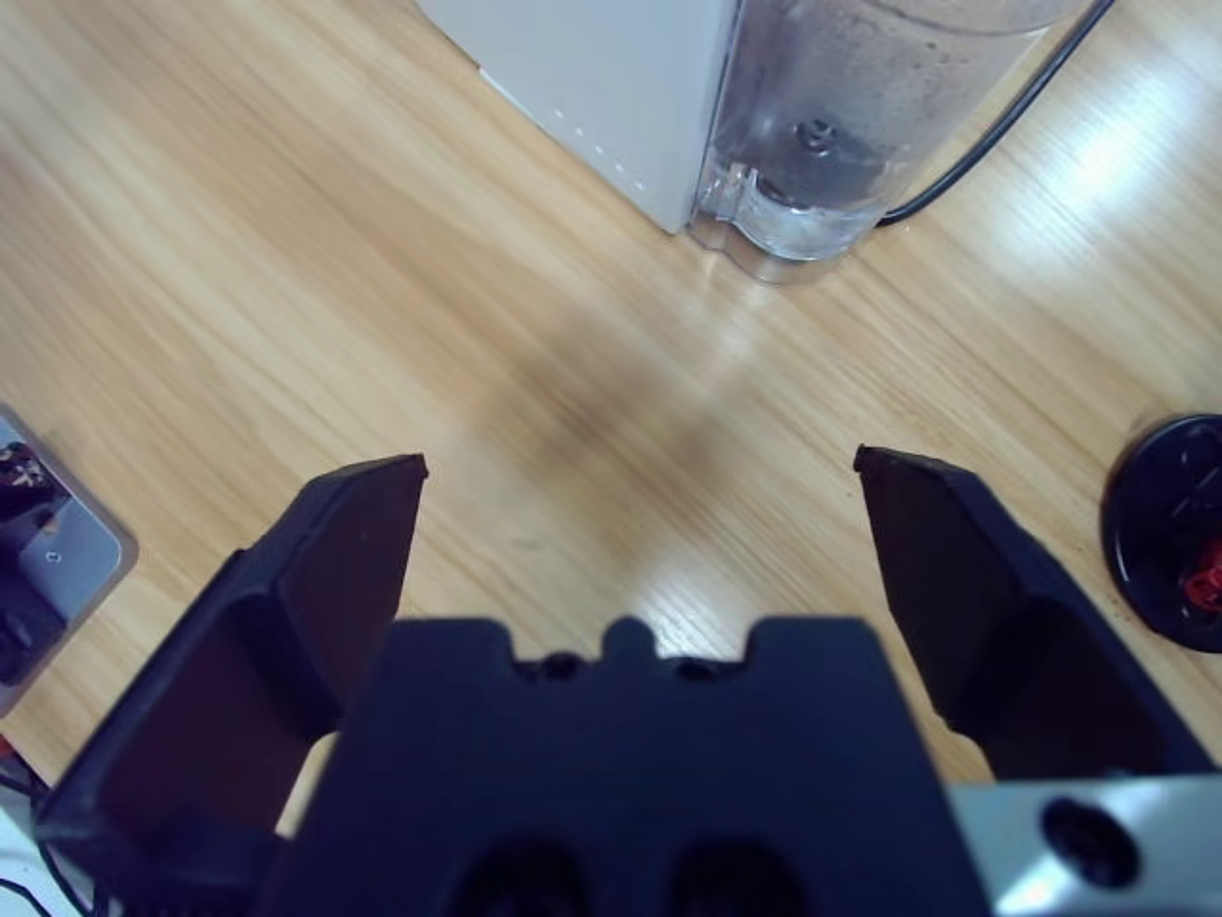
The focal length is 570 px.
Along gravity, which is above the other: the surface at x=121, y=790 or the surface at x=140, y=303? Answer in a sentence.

The surface at x=121, y=790 is higher.

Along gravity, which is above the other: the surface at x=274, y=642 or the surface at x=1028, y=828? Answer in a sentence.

It's the surface at x=1028, y=828.

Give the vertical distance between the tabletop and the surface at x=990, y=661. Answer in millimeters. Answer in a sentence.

Its height is 177 mm.

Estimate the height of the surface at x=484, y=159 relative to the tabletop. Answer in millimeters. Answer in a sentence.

Its height is 0 mm.

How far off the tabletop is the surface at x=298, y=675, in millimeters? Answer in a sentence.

It's 176 mm up.

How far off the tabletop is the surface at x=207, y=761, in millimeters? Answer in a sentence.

It's 187 mm up.

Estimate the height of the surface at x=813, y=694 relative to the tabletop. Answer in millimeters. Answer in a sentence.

Its height is 206 mm.

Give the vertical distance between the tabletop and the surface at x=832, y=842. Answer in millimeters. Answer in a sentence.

Its height is 215 mm.

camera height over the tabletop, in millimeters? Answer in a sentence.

It's 256 mm up.

